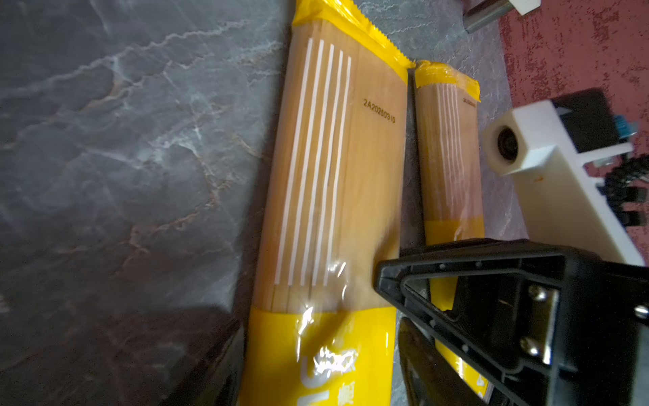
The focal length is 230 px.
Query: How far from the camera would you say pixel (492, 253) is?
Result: 10 centimeters.
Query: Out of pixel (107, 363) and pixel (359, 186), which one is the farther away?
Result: Pixel (359, 186).
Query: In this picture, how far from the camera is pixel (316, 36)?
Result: 11 centimeters.
